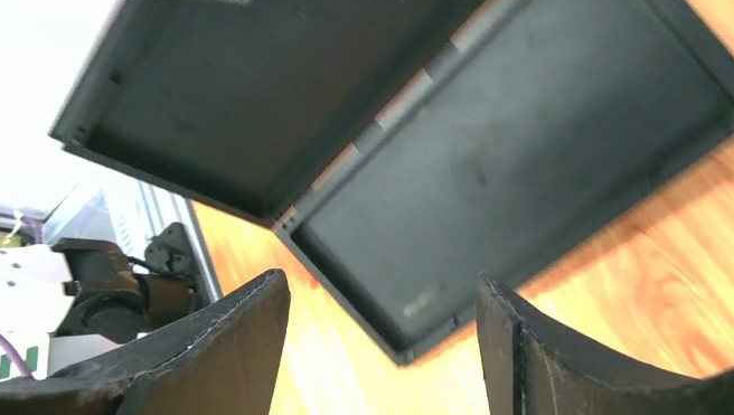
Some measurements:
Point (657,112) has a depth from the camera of 30.1 cm.
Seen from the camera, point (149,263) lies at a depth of 59.3 cm.
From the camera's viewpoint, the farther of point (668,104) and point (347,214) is point (347,214).
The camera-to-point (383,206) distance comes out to 39.3 cm.
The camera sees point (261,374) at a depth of 11.9 cm.
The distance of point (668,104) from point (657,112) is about 0.8 cm.
